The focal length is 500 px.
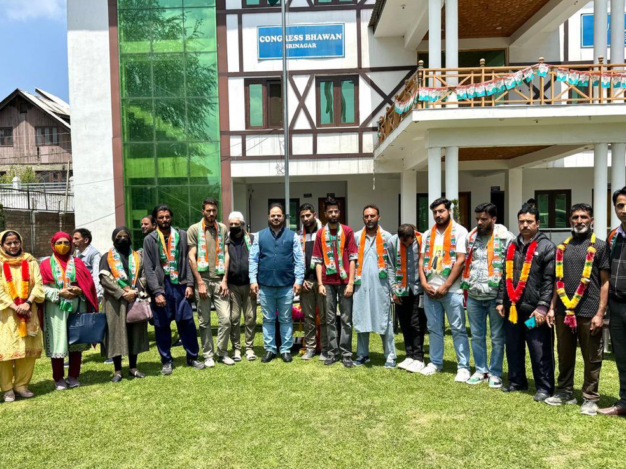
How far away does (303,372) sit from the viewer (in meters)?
6.00

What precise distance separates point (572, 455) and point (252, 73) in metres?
15.6

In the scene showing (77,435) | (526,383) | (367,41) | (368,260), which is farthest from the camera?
(367,41)

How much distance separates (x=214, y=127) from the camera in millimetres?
17241

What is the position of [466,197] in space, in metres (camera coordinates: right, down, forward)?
(6.30, -1.52, 20.89)

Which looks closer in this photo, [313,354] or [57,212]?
[313,354]

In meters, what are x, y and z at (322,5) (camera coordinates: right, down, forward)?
(0.29, -7.67, 16.85)

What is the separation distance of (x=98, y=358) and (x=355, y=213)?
14.1 meters

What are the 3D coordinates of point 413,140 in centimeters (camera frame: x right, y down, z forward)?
(275, -260, 1394)

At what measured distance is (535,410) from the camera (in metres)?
4.68

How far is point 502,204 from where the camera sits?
2062cm

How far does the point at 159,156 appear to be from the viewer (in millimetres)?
17276

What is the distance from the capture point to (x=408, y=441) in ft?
13.3

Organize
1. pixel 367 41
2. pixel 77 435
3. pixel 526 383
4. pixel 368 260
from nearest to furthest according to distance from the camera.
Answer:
pixel 77 435
pixel 526 383
pixel 368 260
pixel 367 41

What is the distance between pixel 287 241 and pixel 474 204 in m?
15.9

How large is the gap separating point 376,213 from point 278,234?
128cm

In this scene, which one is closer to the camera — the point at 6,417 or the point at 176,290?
the point at 6,417

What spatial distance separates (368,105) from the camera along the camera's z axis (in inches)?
674

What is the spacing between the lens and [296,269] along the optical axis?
21.2 ft

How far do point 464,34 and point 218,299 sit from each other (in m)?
13.5

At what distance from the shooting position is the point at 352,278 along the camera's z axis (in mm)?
6139

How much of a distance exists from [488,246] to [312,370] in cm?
252

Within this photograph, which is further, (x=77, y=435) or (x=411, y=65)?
(x=411, y=65)
